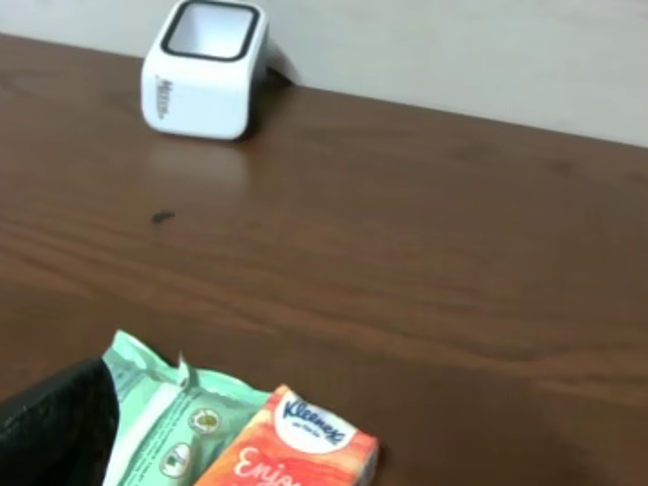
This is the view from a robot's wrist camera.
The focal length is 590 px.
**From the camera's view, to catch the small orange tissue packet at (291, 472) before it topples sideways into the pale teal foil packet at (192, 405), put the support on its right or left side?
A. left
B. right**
A

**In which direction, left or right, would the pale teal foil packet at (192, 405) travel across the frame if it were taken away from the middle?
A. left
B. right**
A

